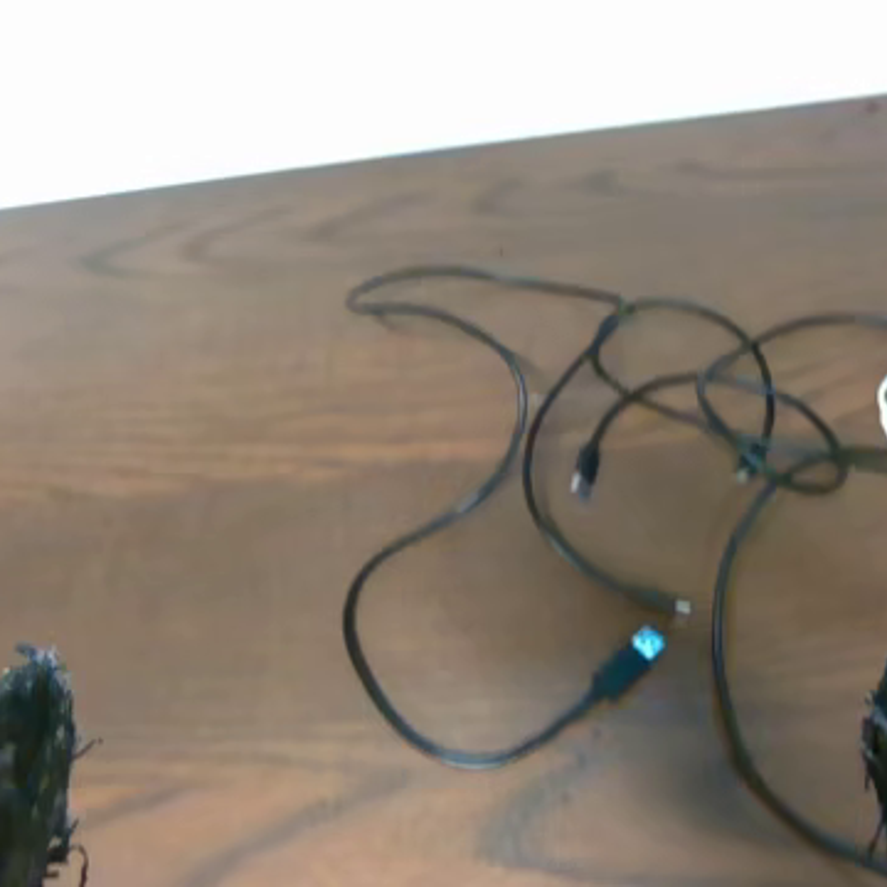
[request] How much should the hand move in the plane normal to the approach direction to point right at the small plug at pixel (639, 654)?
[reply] right: 9.0 centimetres; down: 18.8 centimetres
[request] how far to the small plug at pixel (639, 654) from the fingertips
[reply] around 32.0 centimetres
